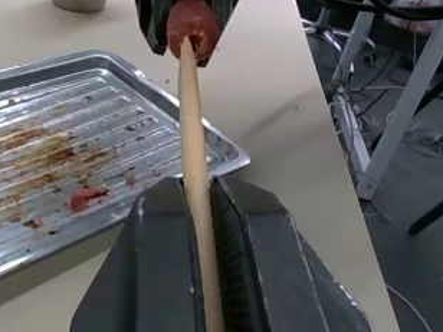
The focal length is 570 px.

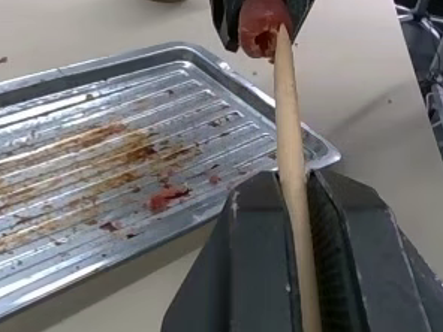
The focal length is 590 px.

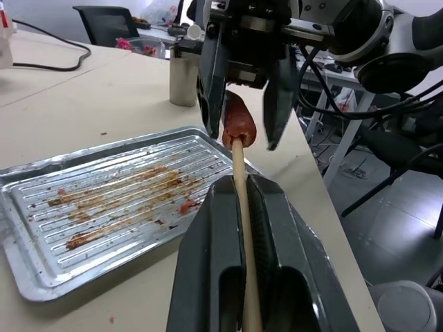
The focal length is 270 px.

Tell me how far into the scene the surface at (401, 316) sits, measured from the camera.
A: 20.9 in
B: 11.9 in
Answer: B: 11.9 in
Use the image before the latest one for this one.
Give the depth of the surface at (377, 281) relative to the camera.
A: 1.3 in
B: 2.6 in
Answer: B: 2.6 in
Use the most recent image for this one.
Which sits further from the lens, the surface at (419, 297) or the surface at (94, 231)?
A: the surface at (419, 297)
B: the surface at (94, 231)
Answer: A: the surface at (419, 297)
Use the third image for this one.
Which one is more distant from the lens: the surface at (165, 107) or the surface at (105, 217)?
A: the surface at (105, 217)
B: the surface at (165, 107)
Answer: B: the surface at (165, 107)
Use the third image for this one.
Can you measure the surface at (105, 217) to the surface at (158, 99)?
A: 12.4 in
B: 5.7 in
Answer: A: 12.4 in
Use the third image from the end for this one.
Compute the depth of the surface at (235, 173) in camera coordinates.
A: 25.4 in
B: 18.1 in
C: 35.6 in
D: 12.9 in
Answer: D: 12.9 in
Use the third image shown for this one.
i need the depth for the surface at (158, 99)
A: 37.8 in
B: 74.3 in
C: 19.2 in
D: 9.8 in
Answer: C: 19.2 in
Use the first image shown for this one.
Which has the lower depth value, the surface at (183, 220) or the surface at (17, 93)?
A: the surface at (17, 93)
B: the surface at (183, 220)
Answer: B: the surface at (183, 220)
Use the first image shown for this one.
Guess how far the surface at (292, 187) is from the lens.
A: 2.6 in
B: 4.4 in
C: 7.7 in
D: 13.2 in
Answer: D: 13.2 in
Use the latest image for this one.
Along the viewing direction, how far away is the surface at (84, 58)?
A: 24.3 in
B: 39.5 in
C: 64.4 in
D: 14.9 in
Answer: A: 24.3 in
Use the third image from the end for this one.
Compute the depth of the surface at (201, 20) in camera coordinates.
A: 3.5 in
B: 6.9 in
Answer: B: 6.9 in
